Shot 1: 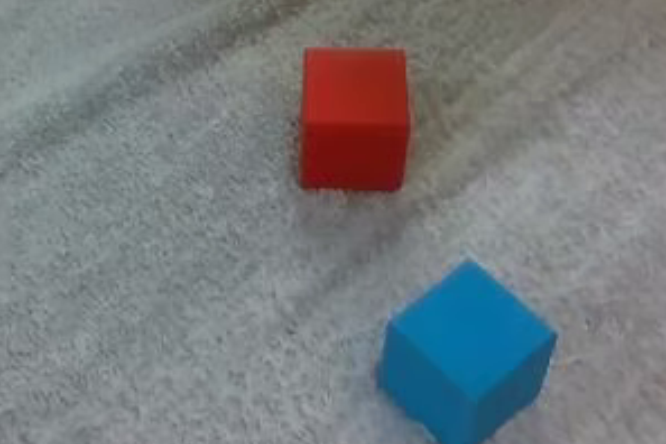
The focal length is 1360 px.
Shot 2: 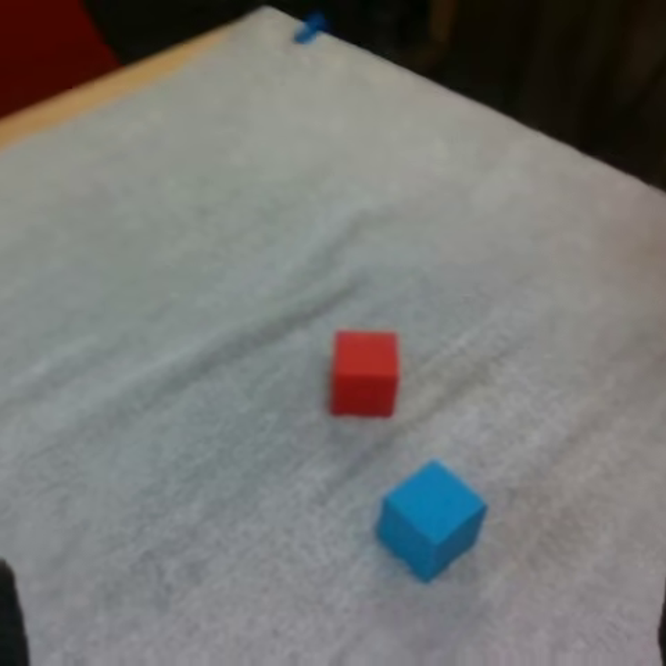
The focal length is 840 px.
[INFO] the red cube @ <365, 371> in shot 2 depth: 537 millimetres.
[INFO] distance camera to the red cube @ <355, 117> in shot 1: 521 millimetres.
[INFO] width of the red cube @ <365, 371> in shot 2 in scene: 43 millimetres.
